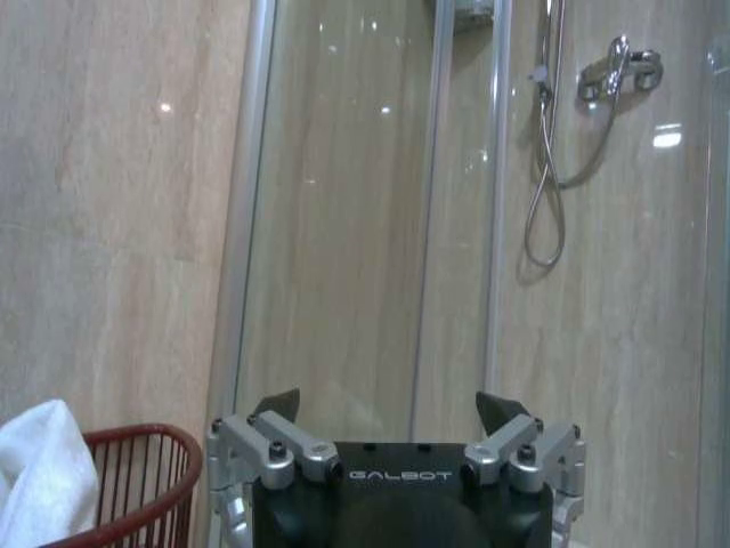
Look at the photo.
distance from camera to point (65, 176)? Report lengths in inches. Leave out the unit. 19.0
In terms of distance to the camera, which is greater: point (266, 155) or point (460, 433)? point (266, 155)
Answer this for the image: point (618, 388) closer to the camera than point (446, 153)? No
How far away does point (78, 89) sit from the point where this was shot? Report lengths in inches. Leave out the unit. 19.4
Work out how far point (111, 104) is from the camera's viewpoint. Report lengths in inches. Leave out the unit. 20.6
